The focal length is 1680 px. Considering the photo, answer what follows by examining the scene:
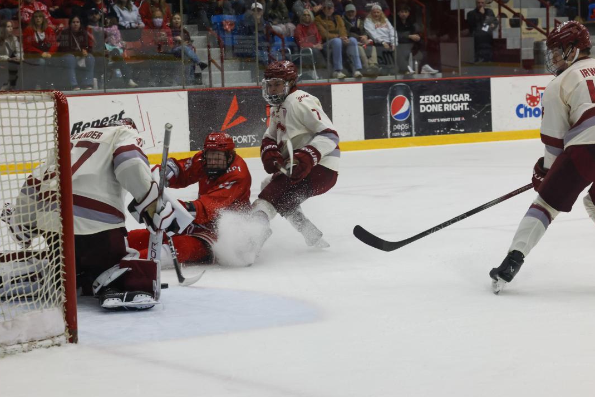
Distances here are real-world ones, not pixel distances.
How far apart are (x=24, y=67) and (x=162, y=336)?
34.3 ft

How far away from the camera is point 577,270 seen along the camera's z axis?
26.6ft

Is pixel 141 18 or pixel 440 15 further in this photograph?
pixel 440 15

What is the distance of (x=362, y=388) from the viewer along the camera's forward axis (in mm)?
4872

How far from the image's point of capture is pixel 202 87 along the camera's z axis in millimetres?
17812

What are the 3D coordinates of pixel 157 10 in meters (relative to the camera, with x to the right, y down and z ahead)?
(-1.48, -1.99, 17.84)

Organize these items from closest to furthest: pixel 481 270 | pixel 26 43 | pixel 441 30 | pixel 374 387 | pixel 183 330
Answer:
pixel 374 387
pixel 183 330
pixel 481 270
pixel 26 43
pixel 441 30

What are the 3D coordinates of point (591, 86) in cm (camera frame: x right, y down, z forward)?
(122, -46, 694)

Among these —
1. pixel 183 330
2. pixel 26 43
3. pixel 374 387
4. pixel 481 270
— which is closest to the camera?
pixel 374 387

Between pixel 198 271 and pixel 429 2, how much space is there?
13.1m

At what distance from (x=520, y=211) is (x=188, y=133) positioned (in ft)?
21.8

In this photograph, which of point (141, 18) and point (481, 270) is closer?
point (481, 270)

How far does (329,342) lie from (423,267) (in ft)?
8.68

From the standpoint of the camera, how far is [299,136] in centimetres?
941

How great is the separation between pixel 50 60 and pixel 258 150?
269 centimetres

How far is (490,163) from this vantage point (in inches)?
653

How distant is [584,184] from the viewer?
23.0 feet

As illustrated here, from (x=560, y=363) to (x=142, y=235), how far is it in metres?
3.61

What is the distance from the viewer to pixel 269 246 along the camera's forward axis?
9768 mm

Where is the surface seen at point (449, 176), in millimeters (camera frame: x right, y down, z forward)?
(1357, -199, 15014)

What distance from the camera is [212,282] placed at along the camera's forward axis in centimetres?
795

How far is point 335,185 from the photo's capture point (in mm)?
14312
